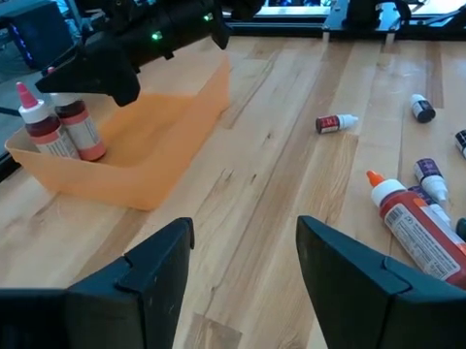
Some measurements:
If the photo were a map with north at the top, would the orange-capped red bottle located at [446, 260] be south of the pink-tipped bottle located at [47, 132]?
(1) yes
(2) no
(1) yes

Pulled directly away from the camera, would the pink-tipped bottle located at [47, 132] lead the way ahead of the orange-capped red bottle located at [446, 260]?
(1) yes
(2) no
(1) yes

Which of the orange-capped red bottle located at [446, 260] or the pink-tipped bottle located at [47, 132] could the wrist camera touch with a shorter straight move?
(1) the pink-tipped bottle
(2) the orange-capped red bottle
(2) the orange-capped red bottle

To decrease the gap between the orange-capped red bottle located at [446, 260] and the pink-tipped bottle located at [47, 132] by moving only the orange-capped red bottle located at [446, 260], do I sweep it right or left in the image?
(1) right
(2) left
(2) left

